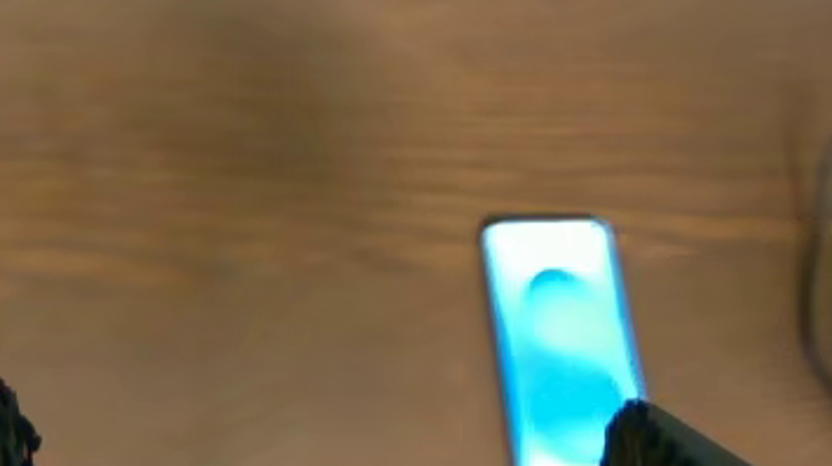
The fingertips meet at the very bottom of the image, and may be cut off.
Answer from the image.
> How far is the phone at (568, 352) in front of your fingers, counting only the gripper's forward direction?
0.248 m from the fingertips.
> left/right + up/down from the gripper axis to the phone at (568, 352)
Move the gripper 0.133 m right and 0.186 m down.
